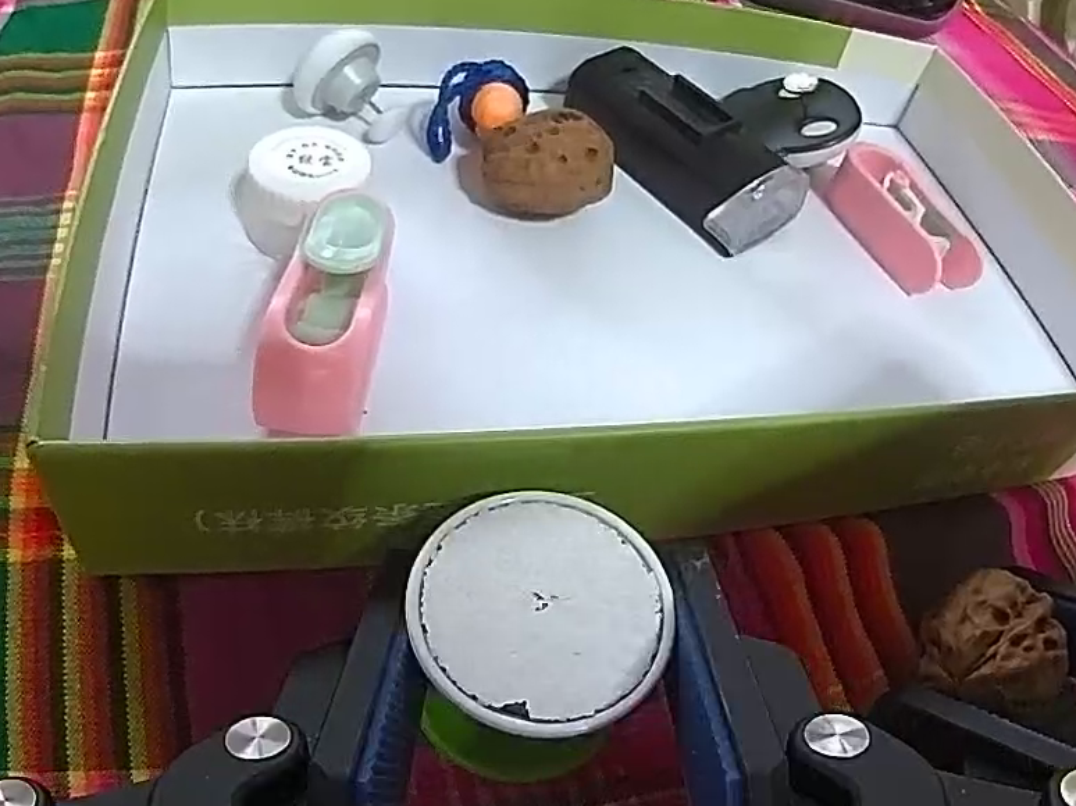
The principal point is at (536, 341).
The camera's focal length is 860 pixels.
How many millimetres is the white lid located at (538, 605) from the camera along each axis? The axes are x right, y up, z backward; give signed x, y, z.

[0, -31, -104]

